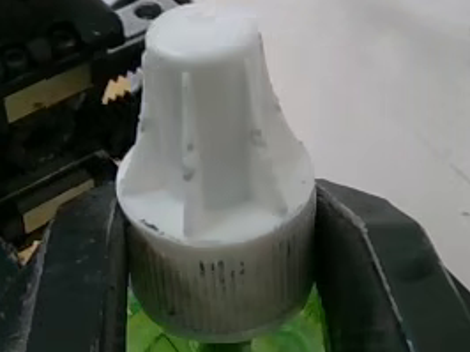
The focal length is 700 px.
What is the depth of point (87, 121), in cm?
15.6
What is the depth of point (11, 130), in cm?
14.3
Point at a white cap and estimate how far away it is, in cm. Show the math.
Pixel: (216, 184)
Edges: (215, 9), (215, 340)
Span in the image = 340 − 9 = 331 px
Real span ≈ 4.2 cm
Depth = focal length × real span / span in the image = 700 × 4.2 / 331 = 8.9 cm
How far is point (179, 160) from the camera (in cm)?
8.5
